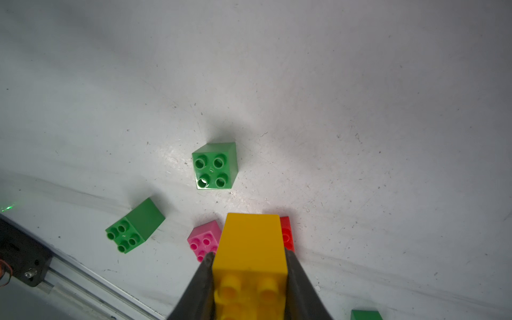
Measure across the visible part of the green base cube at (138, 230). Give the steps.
Actual size ≈ 3.1 cm
Endpoints: (126, 214), (145, 240)
Size in pixels = √((145 − 126)² + (240 − 214)²) = 32 px
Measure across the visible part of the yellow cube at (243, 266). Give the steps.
Actual size ≈ 3.2 cm
Endpoints: (212, 266), (286, 266)
Size in pixels = 286 − 212 = 74 px
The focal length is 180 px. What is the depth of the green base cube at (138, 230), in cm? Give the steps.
Depth = focal length × actual size ÷ size in pixels = 180 × 3.1 ÷ 32 = 17.4 cm
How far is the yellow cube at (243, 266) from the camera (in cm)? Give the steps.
Depth = focal length × actual size ÷ size in pixels = 180 × 3.2 ÷ 74 = 7.8 cm
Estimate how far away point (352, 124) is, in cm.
16.8
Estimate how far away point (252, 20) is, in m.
0.154
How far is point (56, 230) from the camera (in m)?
0.240
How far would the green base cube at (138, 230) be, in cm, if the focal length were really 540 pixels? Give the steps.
Depth = focal length × actual size ÷ size in pixels = 540 × 3.1 ÷ 32 = 52.3 cm
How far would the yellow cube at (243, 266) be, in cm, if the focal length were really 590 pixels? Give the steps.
Depth = focal length × actual size ÷ size in pixels = 590 × 3.2 ÷ 74 = 25.5 cm
